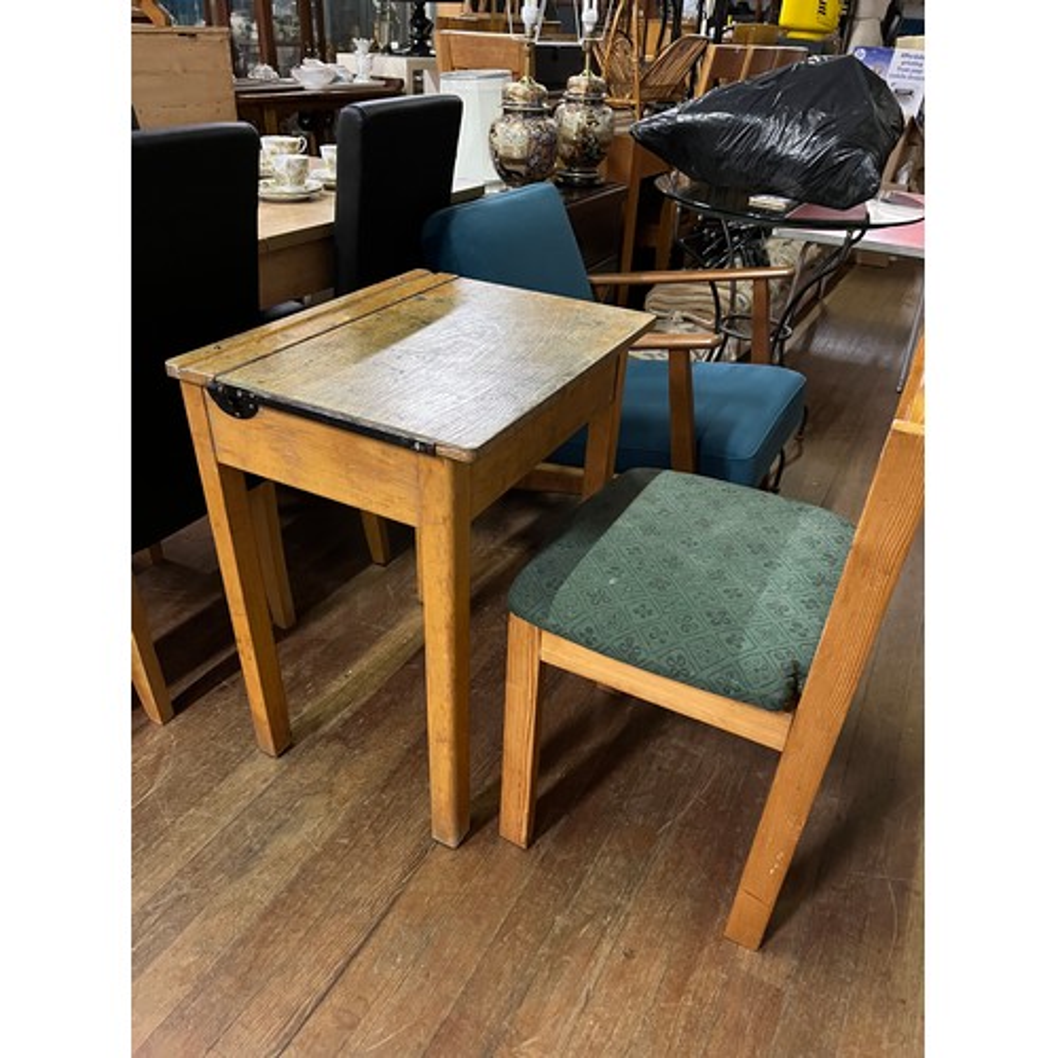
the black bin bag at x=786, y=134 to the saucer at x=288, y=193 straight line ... 3.7 ft
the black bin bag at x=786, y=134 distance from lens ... 8.8 ft
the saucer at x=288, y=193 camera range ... 7.5 ft
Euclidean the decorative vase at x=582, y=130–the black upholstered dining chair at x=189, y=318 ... 4.3 ft
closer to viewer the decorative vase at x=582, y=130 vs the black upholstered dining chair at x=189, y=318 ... The black upholstered dining chair
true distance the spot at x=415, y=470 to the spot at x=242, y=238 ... 1.9 ft
